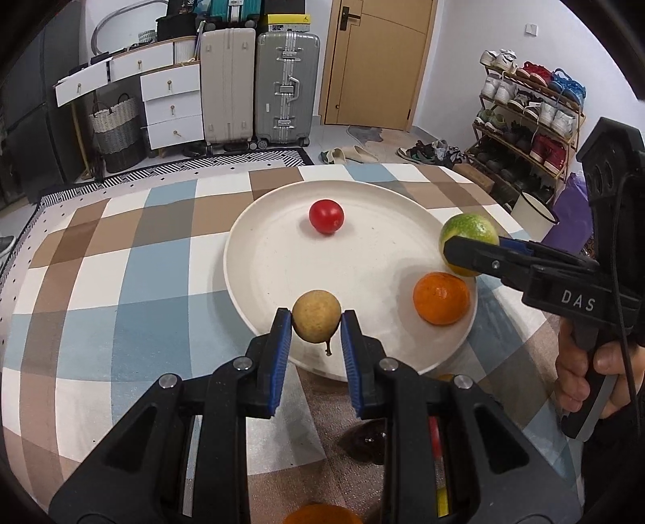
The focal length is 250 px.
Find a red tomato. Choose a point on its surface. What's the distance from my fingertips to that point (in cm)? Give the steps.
Where the fingertips would meet: at (315, 317), depth ≈ 13.1 cm
Red tomato: at (326, 216), depth ≈ 23.6 cm
Forward = object depth − fingertip depth = 23.6 − 13.1 = 10.5 cm
Right of the fingertips ≈ 1.1 cm
Down from the fingertips ≈ -7.0 cm
Straight-line distance = √(forward² + right² + down²) = √(10.5² + 1.1² + (-7.0)²) = 12.7 cm
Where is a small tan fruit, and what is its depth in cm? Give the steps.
Pixel: (316, 316)
Edge pixels: (308, 342), (322, 290)
Apparent size = √((322 − 308)² + (342 − 290)²) = 54 px
Real size ≈ 2.8 cm
Distance = focal length × real size / apparent size = 250 × 2.8 / 54 = 13.0 cm
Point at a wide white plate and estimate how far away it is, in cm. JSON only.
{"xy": [274, 258], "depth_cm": 22.4}
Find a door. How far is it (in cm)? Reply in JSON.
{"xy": [379, 60], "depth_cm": 192.9}
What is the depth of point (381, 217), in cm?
28.1
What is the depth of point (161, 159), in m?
1.425
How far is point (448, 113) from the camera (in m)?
2.091
